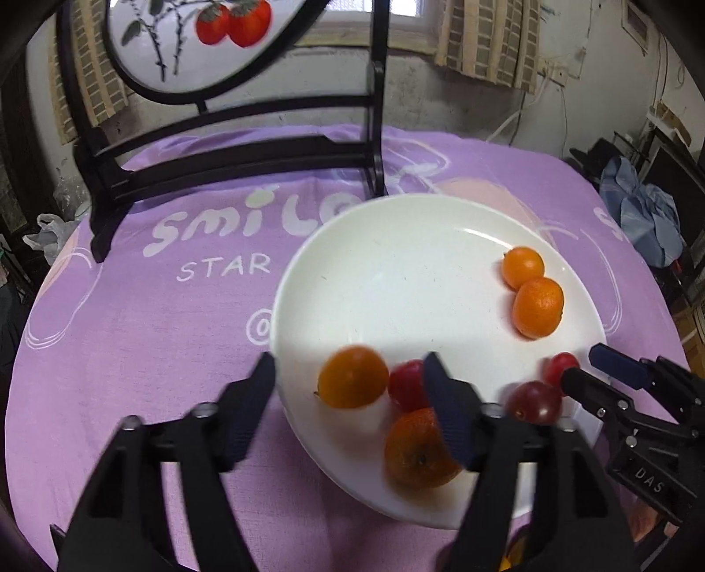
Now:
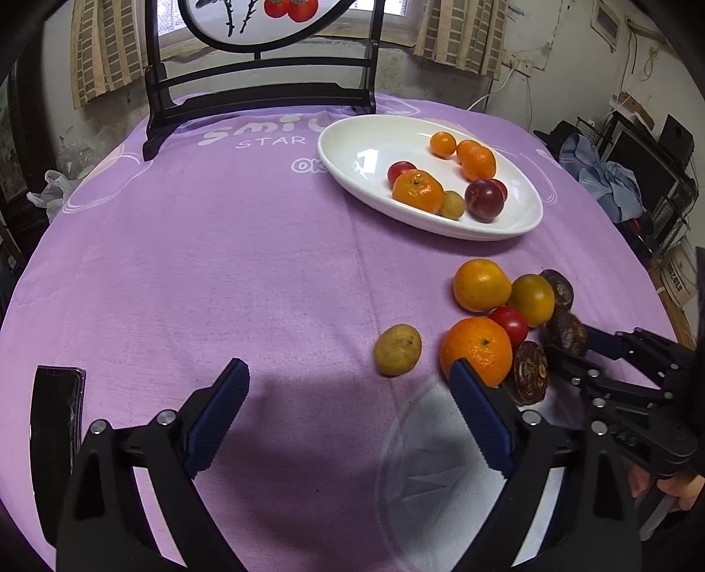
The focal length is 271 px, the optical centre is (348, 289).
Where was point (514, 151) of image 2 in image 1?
[573, 226]
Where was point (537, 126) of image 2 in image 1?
[573, 144]
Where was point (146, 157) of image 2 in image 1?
[98, 258]
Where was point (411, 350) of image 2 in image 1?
out of view
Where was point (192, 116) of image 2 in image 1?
[143, 195]
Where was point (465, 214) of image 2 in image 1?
hidden
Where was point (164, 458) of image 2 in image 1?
on the gripper
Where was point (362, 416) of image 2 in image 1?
out of view
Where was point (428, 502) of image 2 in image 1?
out of view
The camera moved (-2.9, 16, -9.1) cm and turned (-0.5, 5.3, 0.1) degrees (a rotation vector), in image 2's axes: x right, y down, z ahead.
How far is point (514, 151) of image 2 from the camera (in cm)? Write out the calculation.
Same point in image 1: (573, 226)
Lens distortion: too large to triangulate
Depth ~ 36.9 cm
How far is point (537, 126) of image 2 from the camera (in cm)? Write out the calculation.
Same point in image 1: (573, 144)
Lens distortion: too large to triangulate
Depth ~ 91.9 cm
